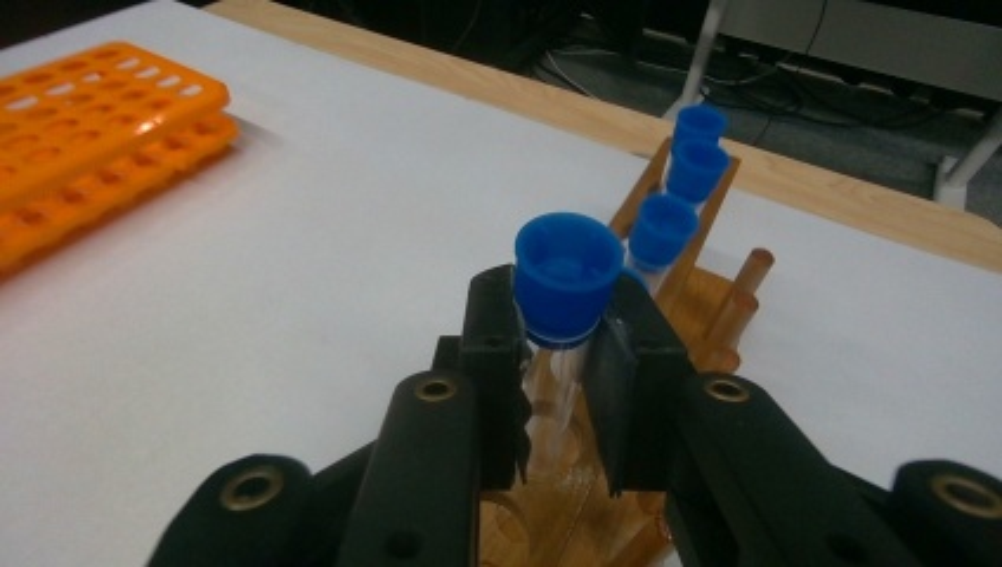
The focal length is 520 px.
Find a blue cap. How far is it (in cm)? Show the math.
Pixel: (568, 249)
Opposite edges: (564, 347), (571, 212)
Apparent size = √((571 - 564)² + (347 - 212)²) = 135 px
Physical size ≈ 2.3 cm
Depth = focal length · physical size / apparent size = 520 · 2.3 / 135 = 8.9 cm
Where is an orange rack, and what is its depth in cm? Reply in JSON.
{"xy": [112, 119], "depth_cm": 30.7}
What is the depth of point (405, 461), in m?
0.057
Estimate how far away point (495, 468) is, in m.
0.081
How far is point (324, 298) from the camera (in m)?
0.278
